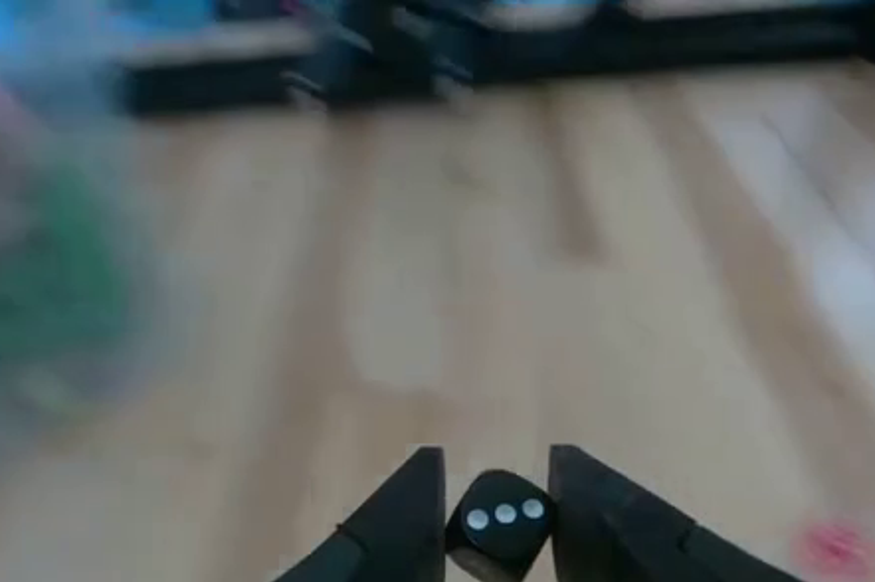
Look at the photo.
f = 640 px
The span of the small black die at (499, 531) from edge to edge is 1.5 cm.
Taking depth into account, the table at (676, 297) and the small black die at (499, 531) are 23.0 cm apart.
